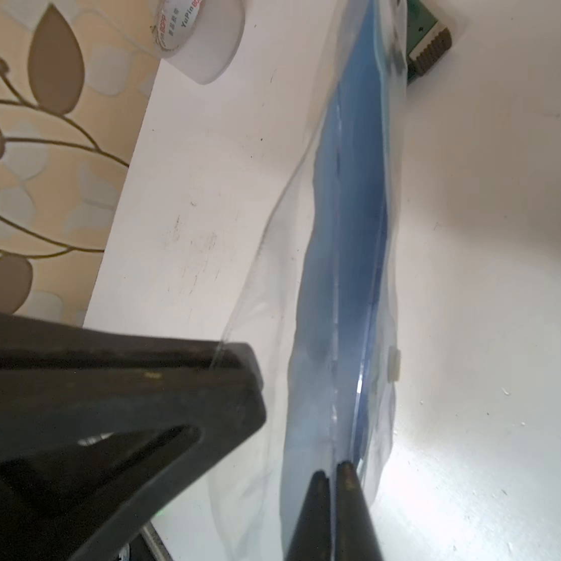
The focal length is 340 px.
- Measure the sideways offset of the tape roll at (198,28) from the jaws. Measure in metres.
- left by 0.128m
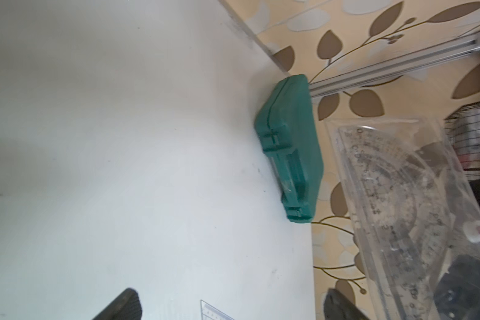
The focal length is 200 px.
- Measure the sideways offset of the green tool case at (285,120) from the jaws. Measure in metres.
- right by 0.082m
